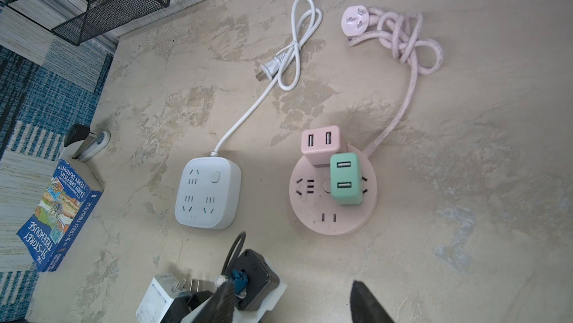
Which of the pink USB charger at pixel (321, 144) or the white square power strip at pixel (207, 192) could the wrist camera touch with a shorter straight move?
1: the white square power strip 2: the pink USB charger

2: the pink USB charger

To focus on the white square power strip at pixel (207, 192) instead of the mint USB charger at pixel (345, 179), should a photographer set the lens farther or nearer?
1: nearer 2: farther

2: farther

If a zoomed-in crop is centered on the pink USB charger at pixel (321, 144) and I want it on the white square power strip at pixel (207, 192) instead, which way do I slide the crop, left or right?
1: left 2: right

1: left

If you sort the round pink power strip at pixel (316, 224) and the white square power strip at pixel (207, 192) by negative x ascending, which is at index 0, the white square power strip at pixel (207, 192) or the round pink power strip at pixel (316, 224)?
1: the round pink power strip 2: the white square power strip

1: the round pink power strip

